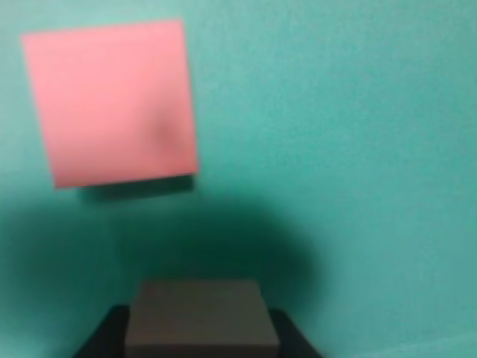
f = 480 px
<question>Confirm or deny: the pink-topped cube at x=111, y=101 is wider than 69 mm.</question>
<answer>no</answer>
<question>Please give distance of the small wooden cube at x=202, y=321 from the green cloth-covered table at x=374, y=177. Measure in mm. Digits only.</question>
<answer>71</answer>
